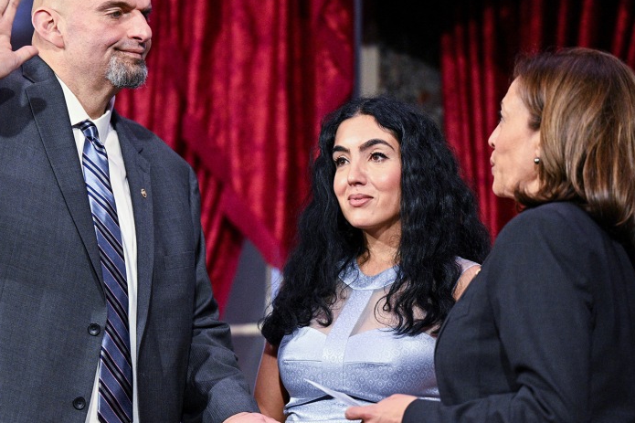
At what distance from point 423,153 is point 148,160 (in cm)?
66

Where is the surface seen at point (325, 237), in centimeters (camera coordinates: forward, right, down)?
(271, 2, 6)

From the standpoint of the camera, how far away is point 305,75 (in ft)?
14.1

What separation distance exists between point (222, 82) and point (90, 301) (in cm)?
227

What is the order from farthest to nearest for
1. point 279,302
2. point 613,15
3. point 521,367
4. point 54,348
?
1. point 613,15
2. point 279,302
3. point 54,348
4. point 521,367

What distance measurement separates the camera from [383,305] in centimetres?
252

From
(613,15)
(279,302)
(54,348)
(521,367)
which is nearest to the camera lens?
(521,367)

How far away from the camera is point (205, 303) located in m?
2.55

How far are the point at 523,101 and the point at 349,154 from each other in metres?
0.95

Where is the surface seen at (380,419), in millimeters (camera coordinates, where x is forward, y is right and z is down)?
(1791, 101, 335)

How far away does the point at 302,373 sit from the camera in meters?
2.51

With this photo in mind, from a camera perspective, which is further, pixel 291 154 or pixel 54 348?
pixel 291 154

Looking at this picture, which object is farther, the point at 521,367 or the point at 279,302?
the point at 279,302

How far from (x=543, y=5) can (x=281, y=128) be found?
1.06 meters

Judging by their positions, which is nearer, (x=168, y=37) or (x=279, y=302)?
(x=279, y=302)

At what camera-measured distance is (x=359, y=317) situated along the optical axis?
2528mm

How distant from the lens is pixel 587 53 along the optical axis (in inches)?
71.0

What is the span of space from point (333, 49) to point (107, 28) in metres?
1.77

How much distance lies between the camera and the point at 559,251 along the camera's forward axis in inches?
64.4

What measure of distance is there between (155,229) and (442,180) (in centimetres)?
71

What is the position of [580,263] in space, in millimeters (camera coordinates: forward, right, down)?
(1637, 383, 76)

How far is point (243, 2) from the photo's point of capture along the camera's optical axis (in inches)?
171

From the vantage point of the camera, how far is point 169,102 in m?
4.38
